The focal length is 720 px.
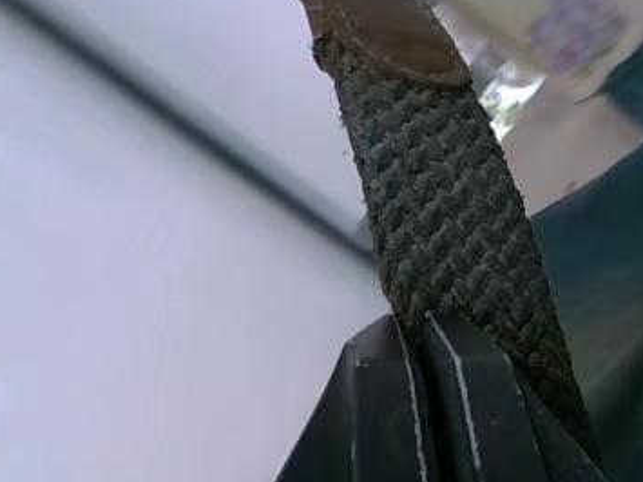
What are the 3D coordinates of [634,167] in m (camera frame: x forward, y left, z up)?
(0.342, -0.151, 0.036)

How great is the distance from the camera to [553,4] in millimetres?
418

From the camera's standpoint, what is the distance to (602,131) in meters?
0.421

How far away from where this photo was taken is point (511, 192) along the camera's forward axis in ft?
0.367

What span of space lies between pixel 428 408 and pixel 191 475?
0.662 meters

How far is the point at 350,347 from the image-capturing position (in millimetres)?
85

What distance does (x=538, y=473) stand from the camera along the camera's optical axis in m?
0.062

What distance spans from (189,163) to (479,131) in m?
0.634

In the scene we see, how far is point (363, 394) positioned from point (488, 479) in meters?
0.015

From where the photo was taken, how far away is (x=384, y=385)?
7.2cm

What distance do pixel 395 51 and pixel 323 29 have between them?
0.013 meters

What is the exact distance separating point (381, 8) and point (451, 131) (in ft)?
0.089

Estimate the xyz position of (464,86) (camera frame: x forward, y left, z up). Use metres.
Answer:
(0.121, -0.024, 0.026)

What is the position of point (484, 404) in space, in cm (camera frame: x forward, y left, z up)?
(6.8, -1.6, -1.6)

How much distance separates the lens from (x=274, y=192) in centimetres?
72.9

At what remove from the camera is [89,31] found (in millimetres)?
725

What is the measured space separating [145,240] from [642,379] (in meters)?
0.547

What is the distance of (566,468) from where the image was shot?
64 mm
